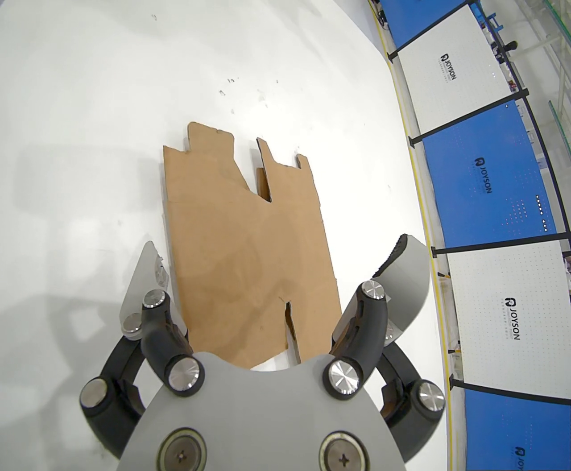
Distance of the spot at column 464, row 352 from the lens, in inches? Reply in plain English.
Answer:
The camera is separated from the spot at column 464, row 352 by 84.7 in.
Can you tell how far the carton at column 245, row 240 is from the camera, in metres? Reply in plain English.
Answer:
The estimated depth of the carton at column 245, row 240 from the camera is 0.174 m.
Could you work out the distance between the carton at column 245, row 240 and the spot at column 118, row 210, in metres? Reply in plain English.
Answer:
A straight line from the carton at column 245, row 240 to the spot at column 118, row 210 would be 0.085 m long.
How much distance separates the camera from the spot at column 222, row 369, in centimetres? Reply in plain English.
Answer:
The camera sees the spot at column 222, row 369 at a depth of 6.0 cm.
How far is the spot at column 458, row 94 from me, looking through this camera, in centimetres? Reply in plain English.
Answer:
From where the picture was taken, the spot at column 458, row 94 is about 222.8 cm away.
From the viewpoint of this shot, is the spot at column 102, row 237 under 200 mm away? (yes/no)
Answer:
yes
